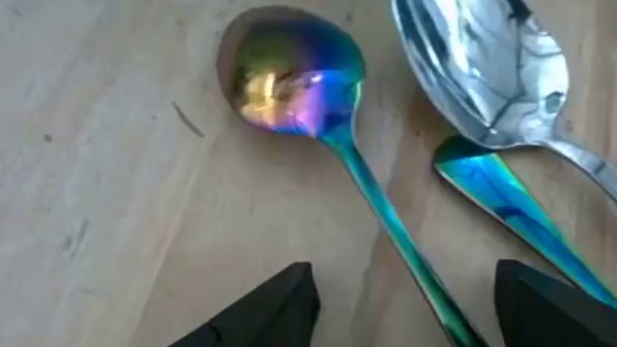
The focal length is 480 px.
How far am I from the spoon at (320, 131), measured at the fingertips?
38 mm
